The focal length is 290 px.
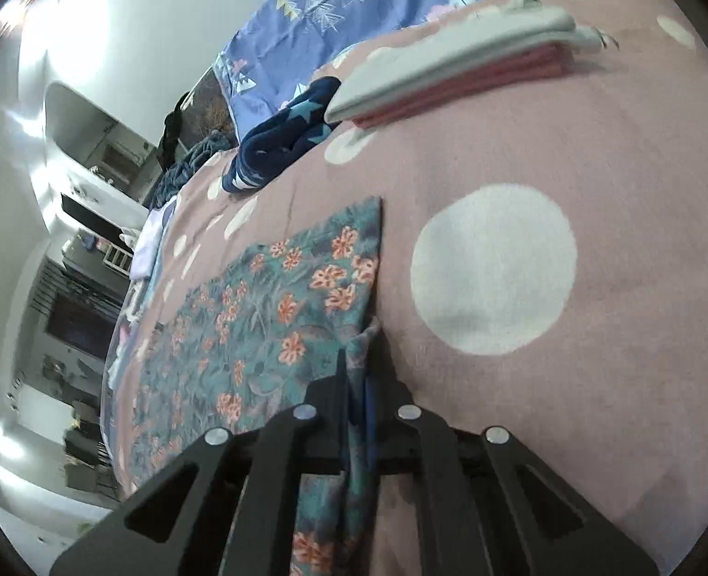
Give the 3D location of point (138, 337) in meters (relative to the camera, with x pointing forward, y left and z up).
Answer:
(0.636, 0.622, -0.146)

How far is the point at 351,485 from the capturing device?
0.296 ft

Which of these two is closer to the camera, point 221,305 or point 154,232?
point 221,305

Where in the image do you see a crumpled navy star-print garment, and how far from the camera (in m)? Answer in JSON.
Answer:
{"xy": [280, 138], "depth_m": 0.346}

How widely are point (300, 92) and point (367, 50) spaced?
0.475m

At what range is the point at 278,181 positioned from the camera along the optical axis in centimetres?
29.8

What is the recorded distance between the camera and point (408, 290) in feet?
0.395

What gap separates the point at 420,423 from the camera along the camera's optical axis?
72 mm

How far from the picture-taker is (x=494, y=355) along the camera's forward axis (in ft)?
0.281

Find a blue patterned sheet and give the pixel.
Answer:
(308, 36)

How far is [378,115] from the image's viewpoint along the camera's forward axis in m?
0.201

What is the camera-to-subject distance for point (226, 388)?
0.186 metres

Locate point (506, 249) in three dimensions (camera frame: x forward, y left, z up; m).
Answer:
(0.099, -0.060, 0.015)

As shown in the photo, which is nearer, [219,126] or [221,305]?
[221,305]

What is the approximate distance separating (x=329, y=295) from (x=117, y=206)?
3.625 metres

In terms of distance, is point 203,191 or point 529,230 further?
point 203,191

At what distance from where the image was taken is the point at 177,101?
1.024m

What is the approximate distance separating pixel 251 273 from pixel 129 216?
11.521 ft

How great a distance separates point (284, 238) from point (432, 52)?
19.8 centimetres
